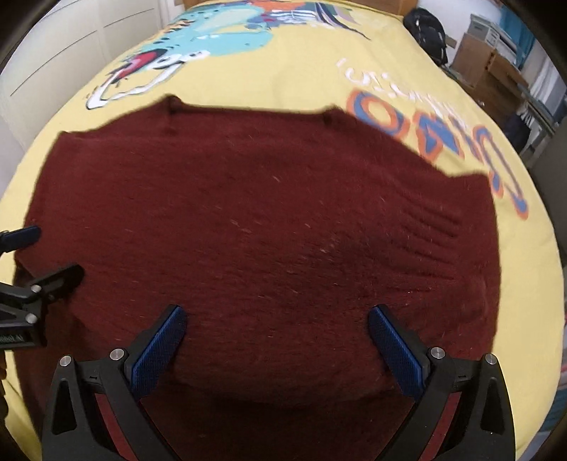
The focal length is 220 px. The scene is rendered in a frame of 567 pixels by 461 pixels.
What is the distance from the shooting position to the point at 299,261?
11.7 centimetres

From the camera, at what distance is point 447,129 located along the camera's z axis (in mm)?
213

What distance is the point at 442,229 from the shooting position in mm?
123

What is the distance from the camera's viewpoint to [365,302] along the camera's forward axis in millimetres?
109

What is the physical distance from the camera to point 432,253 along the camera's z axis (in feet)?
0.386

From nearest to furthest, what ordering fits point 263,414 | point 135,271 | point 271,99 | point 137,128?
point 263,414 → point 135,271 → point 137,128 → point 271,99

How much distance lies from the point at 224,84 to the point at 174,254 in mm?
234

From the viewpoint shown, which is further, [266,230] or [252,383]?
[266,230]

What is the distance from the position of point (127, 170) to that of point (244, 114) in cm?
11.3

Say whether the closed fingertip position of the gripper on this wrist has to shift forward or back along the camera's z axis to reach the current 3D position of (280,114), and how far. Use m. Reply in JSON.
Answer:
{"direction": "forward", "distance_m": 0.044}

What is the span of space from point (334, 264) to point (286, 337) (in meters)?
0.046

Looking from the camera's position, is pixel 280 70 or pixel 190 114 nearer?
pixel 190 114

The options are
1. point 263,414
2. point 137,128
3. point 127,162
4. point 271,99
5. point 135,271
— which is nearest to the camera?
point 263,414

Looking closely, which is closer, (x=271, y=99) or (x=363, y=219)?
(x=363, y=219)

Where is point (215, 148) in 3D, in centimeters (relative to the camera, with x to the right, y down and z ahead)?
(-4.8, -7.0, 14.6)

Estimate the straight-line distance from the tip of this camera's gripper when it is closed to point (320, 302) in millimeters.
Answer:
29

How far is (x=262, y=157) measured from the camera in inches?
5.67

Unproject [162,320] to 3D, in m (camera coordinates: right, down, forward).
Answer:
(-0.055, 0.036, 0.086)

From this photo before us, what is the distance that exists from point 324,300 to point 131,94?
40.2cm

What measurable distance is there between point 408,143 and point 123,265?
0.272 metres

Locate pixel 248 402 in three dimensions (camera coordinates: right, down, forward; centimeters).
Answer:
(-1.6, 8.1, 8.7)

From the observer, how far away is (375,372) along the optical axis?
0.091 meters

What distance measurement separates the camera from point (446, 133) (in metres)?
0.206

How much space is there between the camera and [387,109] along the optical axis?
0.688 feet

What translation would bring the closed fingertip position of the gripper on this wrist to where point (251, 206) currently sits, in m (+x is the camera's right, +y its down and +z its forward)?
(-0.018, -0.058, 0.000)

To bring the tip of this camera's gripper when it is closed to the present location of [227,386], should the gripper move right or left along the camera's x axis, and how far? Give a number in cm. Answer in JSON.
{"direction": "left", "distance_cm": 2.7}

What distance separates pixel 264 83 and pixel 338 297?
26.0 centimetres
